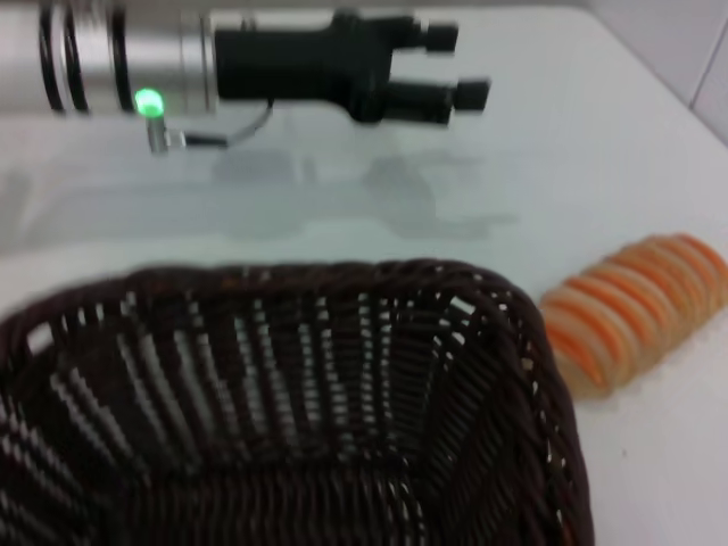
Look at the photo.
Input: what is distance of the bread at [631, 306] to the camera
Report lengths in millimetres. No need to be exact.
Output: 368
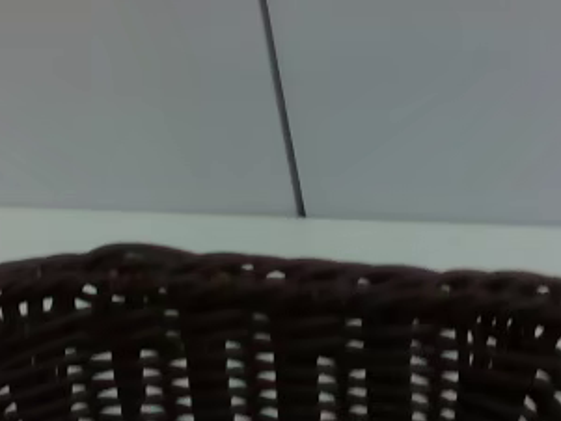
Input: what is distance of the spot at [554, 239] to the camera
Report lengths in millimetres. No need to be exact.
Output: 483
